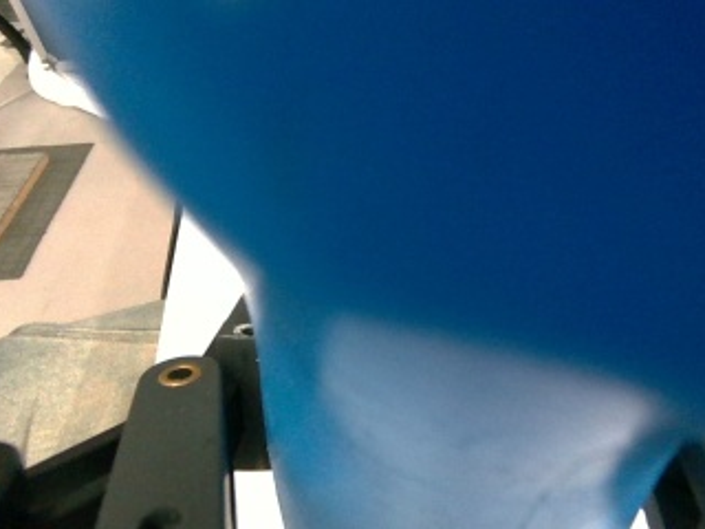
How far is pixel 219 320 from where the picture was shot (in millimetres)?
238

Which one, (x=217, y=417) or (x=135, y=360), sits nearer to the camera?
(x=217, y=417)

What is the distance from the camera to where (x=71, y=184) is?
1420mm

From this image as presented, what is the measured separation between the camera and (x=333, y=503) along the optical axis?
3.15 inches

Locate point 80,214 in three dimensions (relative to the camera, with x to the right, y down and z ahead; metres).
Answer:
(-0.738, -0.135, 1.321)

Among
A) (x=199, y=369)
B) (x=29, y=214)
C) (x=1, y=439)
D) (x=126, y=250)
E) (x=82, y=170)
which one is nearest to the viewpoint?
(x=199, y=369)

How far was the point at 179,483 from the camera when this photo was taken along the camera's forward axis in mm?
59

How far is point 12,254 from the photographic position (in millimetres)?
1220

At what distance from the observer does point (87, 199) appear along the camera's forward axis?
1367mm

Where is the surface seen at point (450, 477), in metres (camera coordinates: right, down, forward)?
(0.014, 0.030, 0.068)

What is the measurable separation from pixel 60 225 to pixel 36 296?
0.249 meters

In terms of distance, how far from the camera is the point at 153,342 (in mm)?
366

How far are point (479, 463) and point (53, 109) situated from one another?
6.844ft

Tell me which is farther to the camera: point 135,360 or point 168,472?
point 135,360

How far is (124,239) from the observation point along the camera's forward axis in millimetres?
1245

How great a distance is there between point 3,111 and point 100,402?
6.192 feet

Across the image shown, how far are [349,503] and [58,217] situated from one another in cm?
147.8
